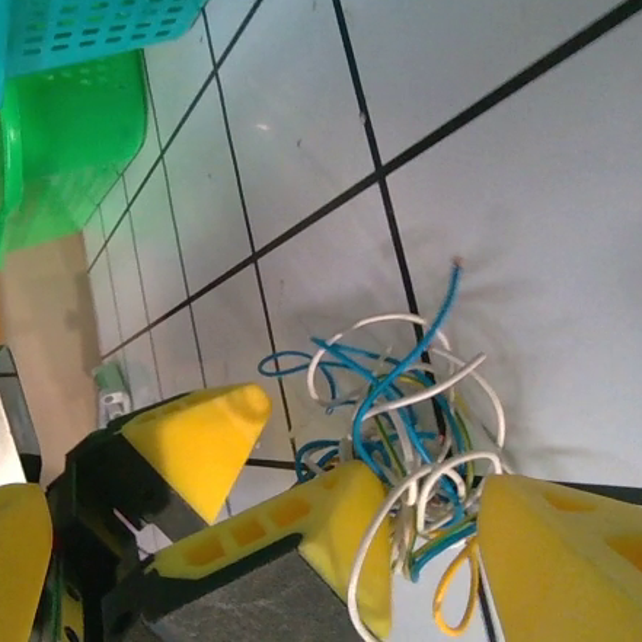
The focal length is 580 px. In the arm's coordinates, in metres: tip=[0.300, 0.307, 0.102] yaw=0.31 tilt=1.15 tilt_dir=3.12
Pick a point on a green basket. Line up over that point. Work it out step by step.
Green basket: pixel (66, 133)
Where the gripper would land: (612, 416)
Error right in the image ≈ -0.307 m
Error up in the image ≈ 0.096 m
Image right, in the arm's axes = (cos(yaw), sin(yaw)) = (cos(0.31), sin(0.31)) = (0.952, 0.305)
Image up, in the arm's axes = (-sin(yaw), cos(yaw)) = (-0.305, 0.952)
Move = error right × image right + error up × image up = -0.307 × (0.952, 0.305) + 0.096 × (-0.305, 0.952) = (-0.322, -0.002) m
Goal = tip + move = (0.300, 0.307) + (-0.322, -0.002) = (-0.022, 0.305) m
Length of the move = √((-0.322)² + (-0.002)²) = 0.322 m
Lined up to begin with (within 0.02 m)? 0.322 ≥ 0.02, so no
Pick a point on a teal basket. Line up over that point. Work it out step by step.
Teal basket: pixel (56, 5)
Where the gripper would land: (612, 416)
Error right in the image ≈ -0.183 m
Error up in the image ≈ 0.133 m
Image right, in the arm's axes = (cos(yaw), sin(yaw)) = (cos(0.31), sin(0.31)) = (0.952, 0.305)
Image up, in the arm's axes = (-sin(yaw), cos(yaw)) = (-0.305, 0.952)
Move = error right × image right + error up × image up = -0.183 × (0.952, 0.305) + 0.133 × (-0.305, 0.952) = (-0.215, 0.071) m
Goal = tip + move = (0.300, 0.307) + (-0.215, 0.071) = (0.085, 0.378) m
Length of the move = √((-0.215)² + 0.071²) = 0.226 m
Lined up to begin with (within 0.02 m)? 0.226 ≥ 0.02, so no
